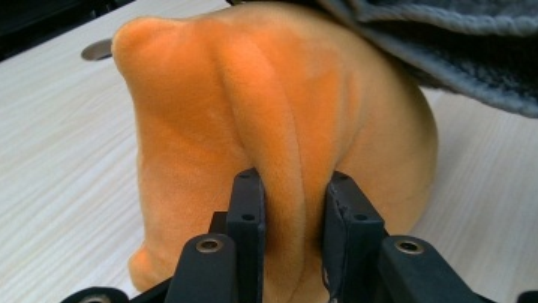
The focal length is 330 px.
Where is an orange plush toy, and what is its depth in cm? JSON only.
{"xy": [283, 128], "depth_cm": 10.3}
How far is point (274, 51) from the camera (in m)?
0.115
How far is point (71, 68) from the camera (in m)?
0.336
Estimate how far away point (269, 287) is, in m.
0.098
